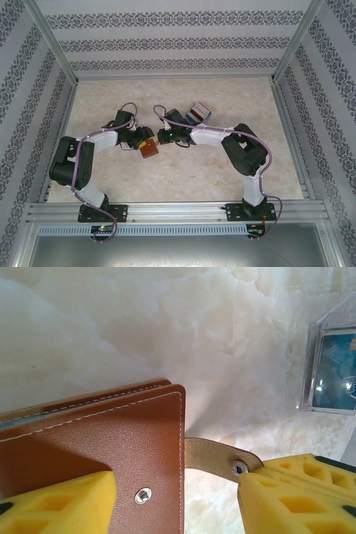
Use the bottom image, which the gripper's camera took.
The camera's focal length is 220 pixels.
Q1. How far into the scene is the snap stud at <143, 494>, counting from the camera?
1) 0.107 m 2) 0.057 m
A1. 1

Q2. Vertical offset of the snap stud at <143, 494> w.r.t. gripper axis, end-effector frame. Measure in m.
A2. 0.015 m down

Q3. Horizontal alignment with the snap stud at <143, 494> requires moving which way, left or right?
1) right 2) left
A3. 2

